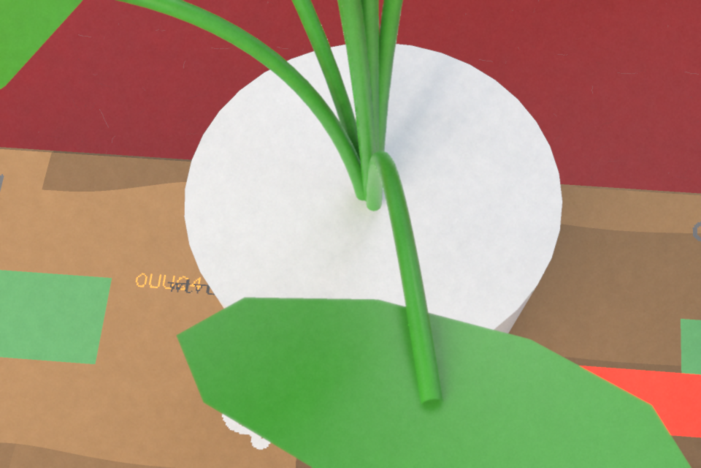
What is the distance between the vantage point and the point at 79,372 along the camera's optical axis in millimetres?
452

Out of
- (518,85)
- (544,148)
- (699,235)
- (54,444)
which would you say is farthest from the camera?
(518,85)

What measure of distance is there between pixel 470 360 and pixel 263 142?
13.6cm

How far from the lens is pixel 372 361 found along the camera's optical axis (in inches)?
10.49

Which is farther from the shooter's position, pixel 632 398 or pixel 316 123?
pixel 316 123

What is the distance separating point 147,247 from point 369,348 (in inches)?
8.52

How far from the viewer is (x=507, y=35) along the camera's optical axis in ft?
5.072

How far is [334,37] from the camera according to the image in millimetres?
1550

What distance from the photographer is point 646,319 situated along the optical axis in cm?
45.7

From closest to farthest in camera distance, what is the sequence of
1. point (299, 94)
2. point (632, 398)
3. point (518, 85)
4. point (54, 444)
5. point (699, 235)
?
point (632, 398)
point (299, 94)
point (54, 444)
point (699, 235)
point (518, 85)

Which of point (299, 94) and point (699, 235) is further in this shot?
point (699, 235)

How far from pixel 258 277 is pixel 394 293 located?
34mm

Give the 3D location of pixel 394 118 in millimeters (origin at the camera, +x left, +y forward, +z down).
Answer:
(-12, 391, -30)

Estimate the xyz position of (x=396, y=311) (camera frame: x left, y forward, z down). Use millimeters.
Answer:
(-8, 275, 14)

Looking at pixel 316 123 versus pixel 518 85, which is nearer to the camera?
pixel 316 123

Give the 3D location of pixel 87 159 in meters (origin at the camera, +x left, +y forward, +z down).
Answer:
(0.086, 0.490, -0.024)

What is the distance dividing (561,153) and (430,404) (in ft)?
4.043

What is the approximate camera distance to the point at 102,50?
1.549 meters

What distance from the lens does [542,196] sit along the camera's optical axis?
0.379 metres

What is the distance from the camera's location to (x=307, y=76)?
39.9 centimetres

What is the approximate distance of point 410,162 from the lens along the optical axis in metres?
0.384

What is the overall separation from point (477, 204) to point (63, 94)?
119.8cm

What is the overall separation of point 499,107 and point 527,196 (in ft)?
0.091
